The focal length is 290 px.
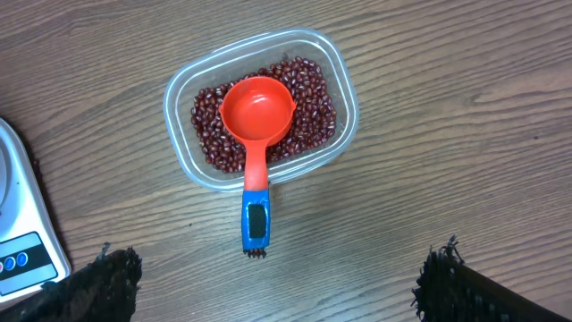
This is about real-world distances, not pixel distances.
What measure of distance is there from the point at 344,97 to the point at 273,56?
7.5 cm

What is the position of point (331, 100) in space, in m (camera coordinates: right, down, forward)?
(0.046, -0.057, 0.282)

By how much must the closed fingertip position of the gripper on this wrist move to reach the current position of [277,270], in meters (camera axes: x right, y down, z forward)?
(-0.007, 0.087, 0.225)

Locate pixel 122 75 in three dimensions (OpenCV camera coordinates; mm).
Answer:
(-179, -93, 320)

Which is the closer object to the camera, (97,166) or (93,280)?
(93,280)

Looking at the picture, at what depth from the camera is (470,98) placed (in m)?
0.31

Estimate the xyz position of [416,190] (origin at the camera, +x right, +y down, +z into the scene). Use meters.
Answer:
(0.145, 0.033, 0.313)

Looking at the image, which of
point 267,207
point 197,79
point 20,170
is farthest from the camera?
point 20,170

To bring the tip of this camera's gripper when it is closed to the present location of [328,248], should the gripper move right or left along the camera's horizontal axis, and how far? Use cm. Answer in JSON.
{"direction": "right", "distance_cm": 4.9}

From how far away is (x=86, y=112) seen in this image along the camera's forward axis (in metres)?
0.32

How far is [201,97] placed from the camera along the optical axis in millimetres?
274

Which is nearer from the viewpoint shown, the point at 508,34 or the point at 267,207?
the point at 267,207

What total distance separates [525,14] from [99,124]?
1.566ft

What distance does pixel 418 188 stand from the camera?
1.028 ft

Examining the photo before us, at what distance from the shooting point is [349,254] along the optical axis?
0.32 meters

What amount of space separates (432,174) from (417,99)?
83 millimetres

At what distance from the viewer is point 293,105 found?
0.27m

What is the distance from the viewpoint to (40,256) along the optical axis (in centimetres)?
30.8

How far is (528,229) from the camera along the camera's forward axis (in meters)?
0.31

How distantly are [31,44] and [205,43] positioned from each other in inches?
7.73

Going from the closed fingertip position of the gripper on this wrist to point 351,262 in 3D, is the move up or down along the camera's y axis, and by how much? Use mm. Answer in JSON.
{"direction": "down", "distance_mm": 78}

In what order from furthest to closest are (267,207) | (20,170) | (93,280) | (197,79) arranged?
(20,170), (197,79), (267,207), (93,280)

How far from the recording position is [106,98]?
32.1 centimetres

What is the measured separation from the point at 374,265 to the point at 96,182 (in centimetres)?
32.3

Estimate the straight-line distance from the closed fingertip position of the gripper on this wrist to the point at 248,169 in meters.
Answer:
0.15

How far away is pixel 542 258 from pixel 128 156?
466mm

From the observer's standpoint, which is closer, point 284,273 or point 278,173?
point 278,173
